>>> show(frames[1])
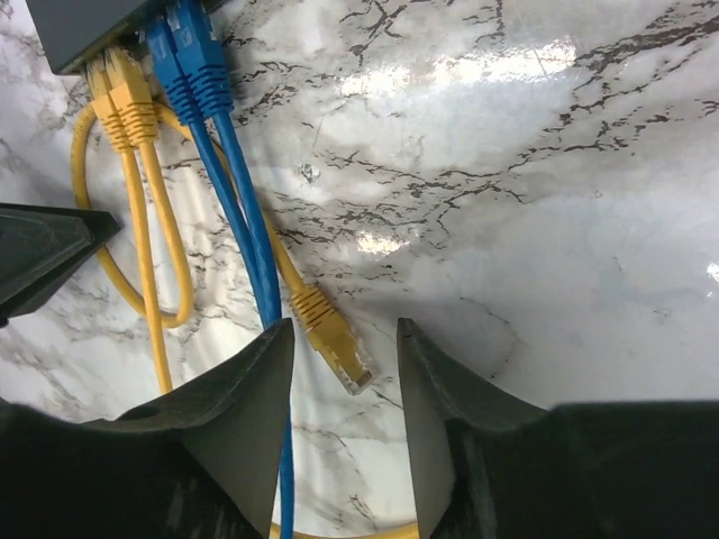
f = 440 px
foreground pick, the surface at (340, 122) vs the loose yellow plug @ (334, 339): The surface at (340, 122).
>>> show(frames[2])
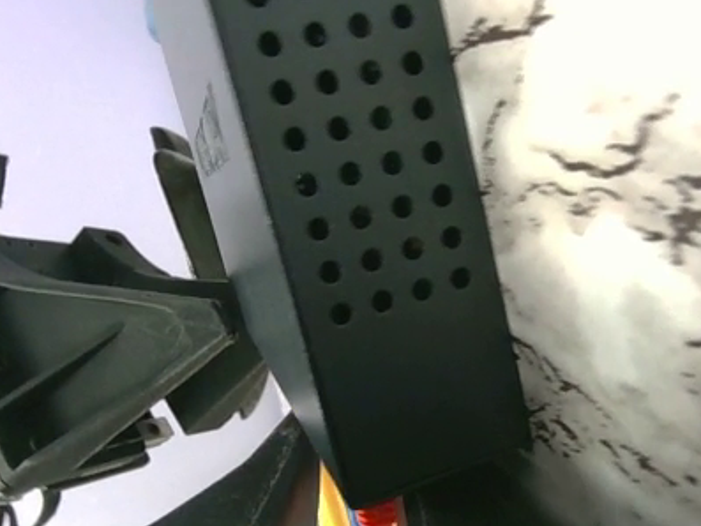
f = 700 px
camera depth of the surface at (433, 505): 0.09 m.
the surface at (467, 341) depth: 0.08 m.
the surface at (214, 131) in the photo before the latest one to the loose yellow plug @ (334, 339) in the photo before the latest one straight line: 0.09 m.
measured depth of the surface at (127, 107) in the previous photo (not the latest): 0.17 m.
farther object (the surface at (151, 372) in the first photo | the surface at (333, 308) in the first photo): The surface at (151, 372) in the first photo.
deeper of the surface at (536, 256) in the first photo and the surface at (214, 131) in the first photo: The surface at (214, 131) in the first photo.
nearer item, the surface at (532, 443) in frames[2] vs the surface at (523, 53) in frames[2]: The surface at (523, 53) in frames[2].
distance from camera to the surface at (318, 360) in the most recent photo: 0.08 m.
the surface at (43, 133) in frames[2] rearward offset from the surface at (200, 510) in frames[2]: 0.56 m.
